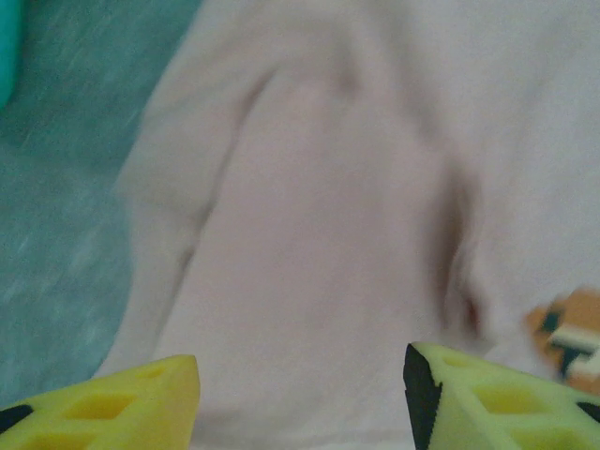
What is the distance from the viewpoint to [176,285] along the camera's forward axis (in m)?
0.18

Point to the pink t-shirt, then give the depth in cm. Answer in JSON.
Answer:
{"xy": [318, 233], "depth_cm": 17.5}

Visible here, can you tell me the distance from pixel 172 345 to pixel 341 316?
87mm

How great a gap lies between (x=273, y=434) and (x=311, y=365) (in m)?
0.05

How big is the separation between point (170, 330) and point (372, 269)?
0.349ft

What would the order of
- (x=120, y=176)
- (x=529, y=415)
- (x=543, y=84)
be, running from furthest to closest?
1. (x=120, y=176)
2. (x=543, y=84)
3. (x=529, y=415)

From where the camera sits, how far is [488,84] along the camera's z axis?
157mm

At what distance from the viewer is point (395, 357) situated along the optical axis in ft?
0.60

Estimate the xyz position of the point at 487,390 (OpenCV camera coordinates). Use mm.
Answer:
(36, 31, 68)

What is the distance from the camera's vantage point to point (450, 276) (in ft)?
0.57

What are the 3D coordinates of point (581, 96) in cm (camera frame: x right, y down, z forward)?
(12.2, -5.5, 15.5)

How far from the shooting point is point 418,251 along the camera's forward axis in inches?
6.81

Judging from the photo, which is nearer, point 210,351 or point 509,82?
point 509,82

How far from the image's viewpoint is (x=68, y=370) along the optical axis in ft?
0.66

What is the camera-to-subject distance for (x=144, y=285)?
0.19m

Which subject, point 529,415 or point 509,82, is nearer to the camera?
point 529,415

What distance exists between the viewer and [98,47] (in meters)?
0.17

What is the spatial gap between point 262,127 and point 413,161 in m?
0.07
